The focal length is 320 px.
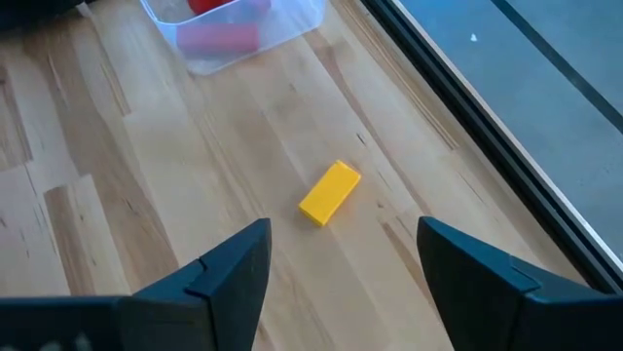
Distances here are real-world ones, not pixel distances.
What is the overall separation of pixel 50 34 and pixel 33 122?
11.8 cm

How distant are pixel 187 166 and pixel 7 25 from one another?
0.885 feet

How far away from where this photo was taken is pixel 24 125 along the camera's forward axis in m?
0.321

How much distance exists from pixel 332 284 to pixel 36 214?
281mm

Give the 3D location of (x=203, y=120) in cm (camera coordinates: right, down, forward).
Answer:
(-12.1, -5.9, 33.4)

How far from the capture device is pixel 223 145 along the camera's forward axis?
32.5cm

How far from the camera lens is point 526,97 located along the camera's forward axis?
1.449 metres

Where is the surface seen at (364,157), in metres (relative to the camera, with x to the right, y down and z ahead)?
(0.048, -0.019, 0.329)

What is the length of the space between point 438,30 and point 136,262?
170.1 cm

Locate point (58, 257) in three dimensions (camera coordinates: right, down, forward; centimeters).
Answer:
(-23.0, 7.2, 27.8)

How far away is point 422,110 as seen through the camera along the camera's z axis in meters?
0.353

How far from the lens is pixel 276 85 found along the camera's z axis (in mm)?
355

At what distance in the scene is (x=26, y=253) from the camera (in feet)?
0.910

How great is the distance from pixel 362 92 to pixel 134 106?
24.9 cm

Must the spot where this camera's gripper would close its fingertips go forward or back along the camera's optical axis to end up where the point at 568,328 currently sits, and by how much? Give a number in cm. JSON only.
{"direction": "back", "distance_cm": 6.0}

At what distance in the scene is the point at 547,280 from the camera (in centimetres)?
6.4

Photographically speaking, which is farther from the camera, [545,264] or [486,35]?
[486,35]

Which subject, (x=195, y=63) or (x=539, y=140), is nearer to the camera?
(x=195, y=63)

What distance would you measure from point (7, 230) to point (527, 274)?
393 mm

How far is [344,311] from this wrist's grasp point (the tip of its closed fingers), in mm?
194

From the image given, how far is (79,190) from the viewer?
30.0cm

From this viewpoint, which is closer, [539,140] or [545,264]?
[545,264]

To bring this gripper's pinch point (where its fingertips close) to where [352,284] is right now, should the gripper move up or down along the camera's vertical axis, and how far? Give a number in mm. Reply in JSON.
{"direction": "down", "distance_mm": 78}

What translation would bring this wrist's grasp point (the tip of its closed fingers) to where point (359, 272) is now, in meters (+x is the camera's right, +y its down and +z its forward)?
(0.028, 0.069, 0.178)

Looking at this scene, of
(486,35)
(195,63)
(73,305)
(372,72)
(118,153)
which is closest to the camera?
(73,305)

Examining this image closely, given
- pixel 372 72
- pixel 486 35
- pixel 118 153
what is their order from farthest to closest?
pixel 486 35, pixel 372 72, pixel 118 153

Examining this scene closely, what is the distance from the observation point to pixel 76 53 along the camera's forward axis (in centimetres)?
35.7
